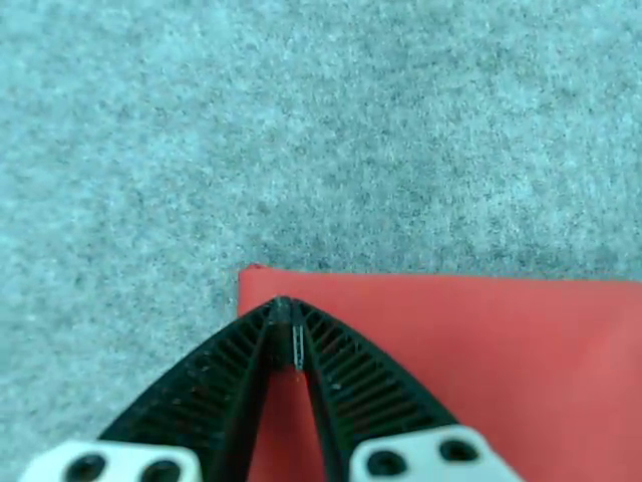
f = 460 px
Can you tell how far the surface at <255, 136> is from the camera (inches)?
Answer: 5.8 inches
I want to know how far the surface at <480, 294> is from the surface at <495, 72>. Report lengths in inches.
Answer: 3.3 inches
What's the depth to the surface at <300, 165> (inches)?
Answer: 5.8 inches
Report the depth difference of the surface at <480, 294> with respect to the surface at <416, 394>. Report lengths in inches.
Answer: 2.1 inches
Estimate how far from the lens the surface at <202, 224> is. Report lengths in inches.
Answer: 5.5 inches
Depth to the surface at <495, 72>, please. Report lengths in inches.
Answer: 6.6 inches
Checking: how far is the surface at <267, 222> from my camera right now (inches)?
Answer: 5.6 inches
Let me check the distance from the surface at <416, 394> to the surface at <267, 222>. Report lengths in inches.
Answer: 2.8 inches
